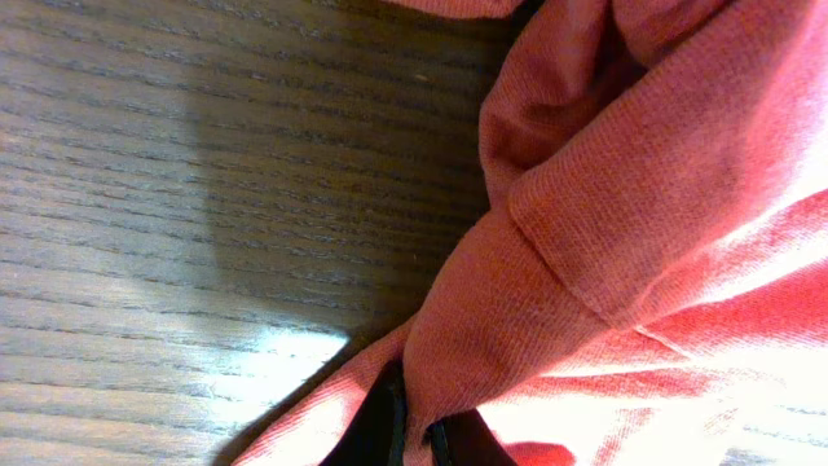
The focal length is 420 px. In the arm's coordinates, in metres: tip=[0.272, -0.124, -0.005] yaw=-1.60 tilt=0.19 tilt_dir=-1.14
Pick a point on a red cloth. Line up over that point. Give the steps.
Red cloth: at (622, 316)
Going straight down, the gripper lands at: (407, 360)
Gap right in the picture ≈ 0.040 m
Gap up in the picture ≈ 0.021 m
Picture right, in the arm's axes = (cos(yaw), sin(yaw)) = (cos(-1.60), sin(-1.60)) = (-0.029, -1.000)
Picture up, in the arm's axes = (-sin(yaw), cos(yaw)) = (1.000, -0.029)
Move = gap right × picture right + gap up × picture up = 0.040 × (-0.029, -1.000) + 0.021 × (1.000, -0.029) = (0.020, -0.041) m
Target = tip + move = (0.272, -0.124) + (0.020, -0.041) = (0.292, -0.165) m
Length of the move = √(0.020² + (-0.041)²) = 0.046 m
Lined up to begin with (within 0.02 m)? 0.046 ≥ 0.02, so no
